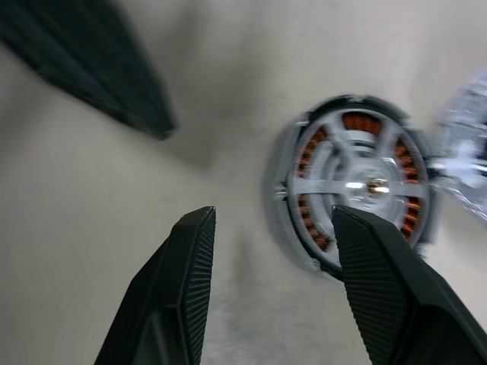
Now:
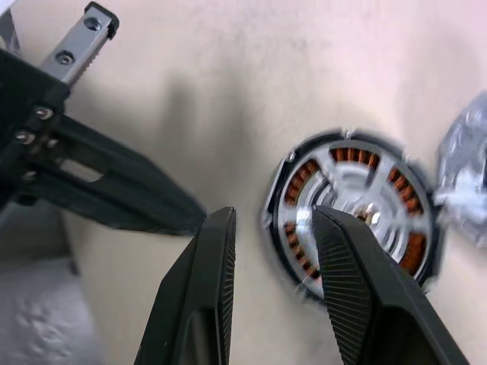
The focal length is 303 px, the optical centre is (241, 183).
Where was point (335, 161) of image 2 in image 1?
[345, 129]
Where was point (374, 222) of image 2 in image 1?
[379, 191]
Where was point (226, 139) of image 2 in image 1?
[227, 100]
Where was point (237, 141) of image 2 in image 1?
[238, 102]
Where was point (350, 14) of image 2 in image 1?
out of view
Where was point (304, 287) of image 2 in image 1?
[318, 261]
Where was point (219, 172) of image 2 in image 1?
[221, 136]
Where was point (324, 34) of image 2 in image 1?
out of view
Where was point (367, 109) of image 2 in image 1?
[367, 73]
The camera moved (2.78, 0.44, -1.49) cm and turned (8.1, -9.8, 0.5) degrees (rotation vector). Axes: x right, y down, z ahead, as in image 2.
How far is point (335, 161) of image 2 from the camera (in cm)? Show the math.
In image 1: (345, 129)
Lens distortion: small
Corrected for the turn = (345, 129) rotated by (-8.1, 9.8, -0.5) degrees = (405, 169)
Parallax in x = 405 − 335 = 70 px
Pixels from centre = 405 − 241 = 164 px
Depth = (focal length × move right − pixels from centre × move ahead) ÷ parallax = (303 × 2.78 − 164 × (-1.49)) ÷ 70 = (842.34 − (-244.36)) ÷ 70 = 1086.7 ÷ 70 = 15.5 cm
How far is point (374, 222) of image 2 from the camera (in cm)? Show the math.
In image 1: (379, 191)
Lens distortion: small
Corrected for the turn = (379, 191) rotated by (-8.1, 9.8, -0.5) degrees = (451, 236)
Parallax in x = 451 − 374 = 77 px
Pixels from centre = 451 − 241 = 210 px
Depth = (focal length × move right − pixels from centre × move ahead) ÷ parallax = (303 × 2.78 − 210 × (-1.49)) ÷ 77 = (842.34 − (-312.9)) ÷ 77 = 1155.24 ÷ 77 = 15.0 cm
